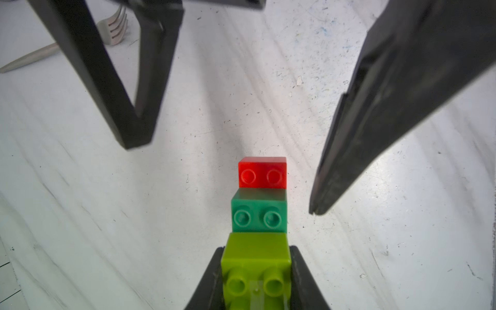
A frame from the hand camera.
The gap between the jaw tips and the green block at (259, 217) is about 1.0 inches.
